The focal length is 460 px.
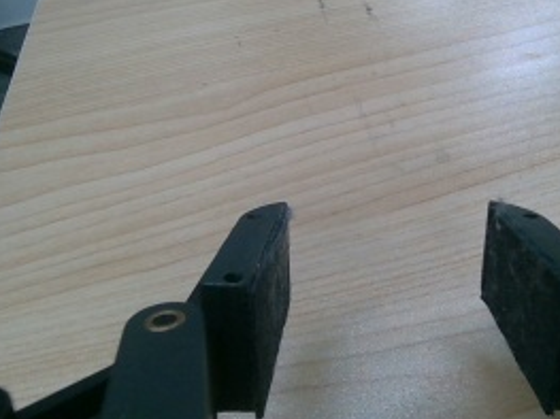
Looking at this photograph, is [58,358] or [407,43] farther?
[407,43]

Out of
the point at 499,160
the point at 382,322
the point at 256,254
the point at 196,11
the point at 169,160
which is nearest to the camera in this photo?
the point at 256,254

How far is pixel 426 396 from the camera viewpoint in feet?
0.359

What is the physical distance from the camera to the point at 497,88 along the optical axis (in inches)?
6.72

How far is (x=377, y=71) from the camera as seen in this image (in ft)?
0.625

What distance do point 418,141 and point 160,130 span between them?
101 mm

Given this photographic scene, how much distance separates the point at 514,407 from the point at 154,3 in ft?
0.829

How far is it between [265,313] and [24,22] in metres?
1.590

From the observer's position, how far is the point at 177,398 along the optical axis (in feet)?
0.180

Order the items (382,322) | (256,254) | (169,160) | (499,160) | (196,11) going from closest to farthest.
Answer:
(256,254), (382,322), (499,160), (169,160), (196,11)

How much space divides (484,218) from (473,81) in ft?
0.221

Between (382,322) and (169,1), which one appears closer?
(382,322)

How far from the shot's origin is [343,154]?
165mm

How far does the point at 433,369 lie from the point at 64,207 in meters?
0.137

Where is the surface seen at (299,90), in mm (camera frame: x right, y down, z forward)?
(8, -49, 192)

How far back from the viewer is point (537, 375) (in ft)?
0.246

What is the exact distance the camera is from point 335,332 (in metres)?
0.125

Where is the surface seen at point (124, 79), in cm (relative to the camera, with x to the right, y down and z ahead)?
(-6.9, -5.8, 21.8)

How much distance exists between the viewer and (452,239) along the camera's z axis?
13.5cm

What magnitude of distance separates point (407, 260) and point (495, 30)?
0.410ft

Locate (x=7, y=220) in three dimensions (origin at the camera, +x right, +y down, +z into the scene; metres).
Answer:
(-0.095, 0.004, 0.176)

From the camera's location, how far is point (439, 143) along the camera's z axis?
0.159m

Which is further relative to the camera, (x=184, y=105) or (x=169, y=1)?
(x=169, y=1)
